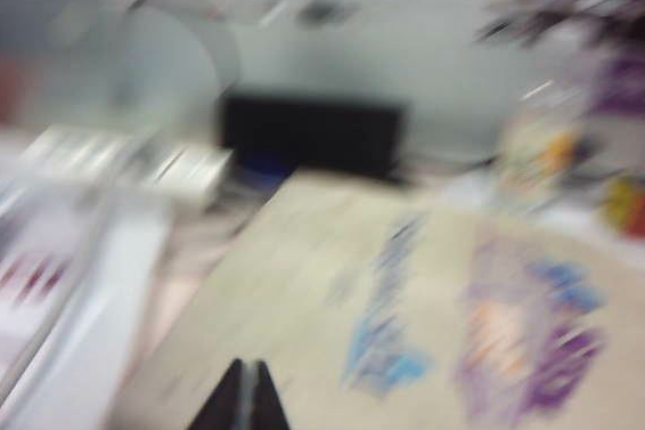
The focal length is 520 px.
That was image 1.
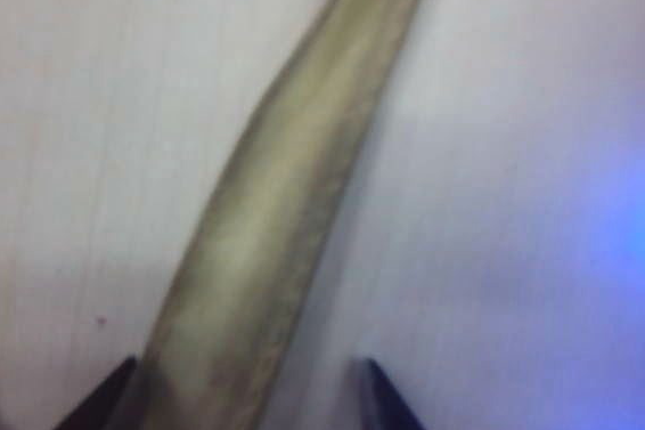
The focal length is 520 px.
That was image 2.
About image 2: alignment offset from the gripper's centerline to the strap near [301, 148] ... Right by 0.9 centimetres and up by 3.4 centimetres.
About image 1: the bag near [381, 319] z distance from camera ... 35.0 centimetres.
